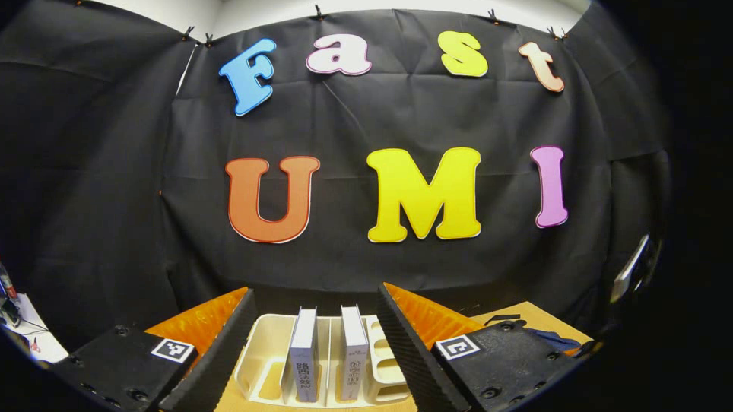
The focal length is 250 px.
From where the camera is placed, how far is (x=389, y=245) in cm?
51.4

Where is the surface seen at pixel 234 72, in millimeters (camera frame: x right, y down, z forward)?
(-290, -348, 408)

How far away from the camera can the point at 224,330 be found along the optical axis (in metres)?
0.09

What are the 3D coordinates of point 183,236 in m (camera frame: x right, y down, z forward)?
(-0.401, 0.088, 0.421)

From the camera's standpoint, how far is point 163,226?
1.320 feet

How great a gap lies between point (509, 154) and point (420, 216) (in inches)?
11.40

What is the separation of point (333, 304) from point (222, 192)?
40.6 cm

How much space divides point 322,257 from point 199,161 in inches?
14.09

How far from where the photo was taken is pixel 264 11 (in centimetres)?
40.4

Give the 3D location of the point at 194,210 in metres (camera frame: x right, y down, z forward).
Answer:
(-0.370, 0.020, 0.425)

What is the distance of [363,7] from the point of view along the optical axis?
428 mm

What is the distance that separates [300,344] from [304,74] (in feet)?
1.78

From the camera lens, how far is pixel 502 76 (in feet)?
1.60

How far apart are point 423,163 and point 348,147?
0.528 ft

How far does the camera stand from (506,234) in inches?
22.39

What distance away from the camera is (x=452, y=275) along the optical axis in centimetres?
59.4

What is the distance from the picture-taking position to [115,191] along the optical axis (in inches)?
10.55

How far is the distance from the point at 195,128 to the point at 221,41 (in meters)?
0.29
